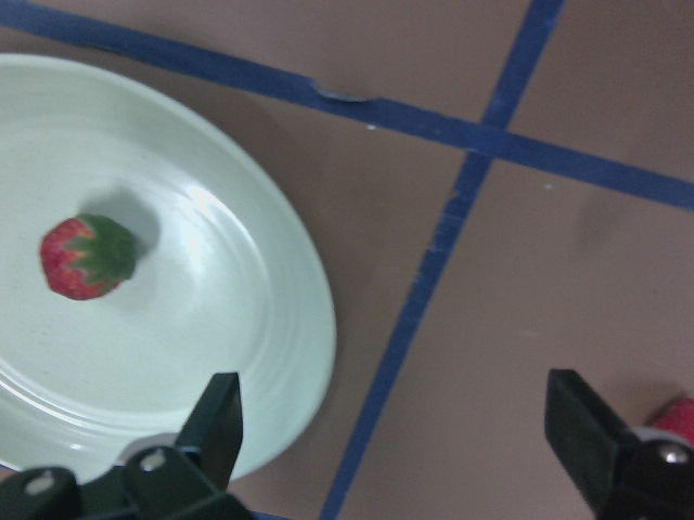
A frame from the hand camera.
Which image half, left or right, should the arm drop a lid in so it shares a side with the small red strawberry at 88,251? -> left
Would a gripper entering from the left border of the photo reach the small red strawberry at 88,251 sooner than one entering from the right border? -> yes
Moving sideways, through which edge could the plate at 228,293 leave the frame only after the longer trip: right or left? -> right
